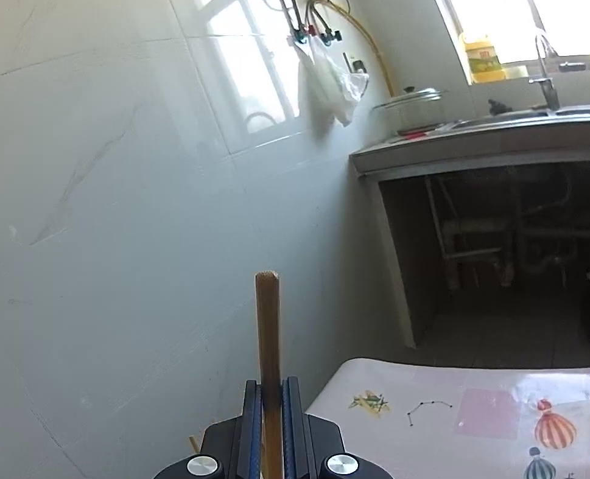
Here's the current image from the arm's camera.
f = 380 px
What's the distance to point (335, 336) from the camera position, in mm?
Roughly 1035 mm from the viewpoint.
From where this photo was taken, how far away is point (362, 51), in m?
The camera is 1.334 m from point (362, 51).
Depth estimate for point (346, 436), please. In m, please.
Point (346, 436) sits about 0.488 m away.
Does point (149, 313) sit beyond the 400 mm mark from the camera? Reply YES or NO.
YES
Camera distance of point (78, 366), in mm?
It's about 504 mm away.
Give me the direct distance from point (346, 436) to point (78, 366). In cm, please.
~43.8 cm
